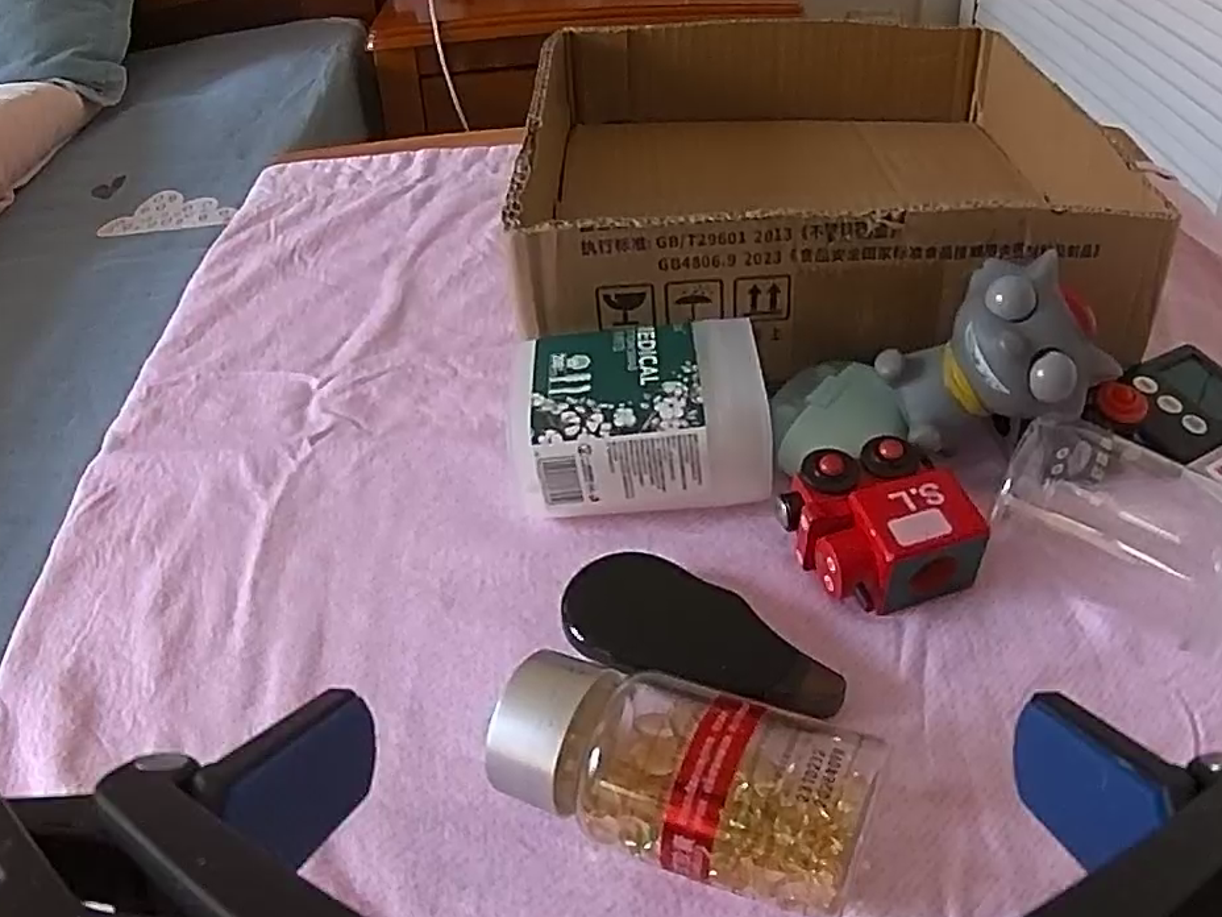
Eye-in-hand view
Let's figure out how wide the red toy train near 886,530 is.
5.6 centimetres.
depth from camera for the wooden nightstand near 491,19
95.7 centimetres.
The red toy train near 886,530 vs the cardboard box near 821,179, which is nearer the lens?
The red toy train.
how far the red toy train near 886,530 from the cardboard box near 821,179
25.7 centimetres.
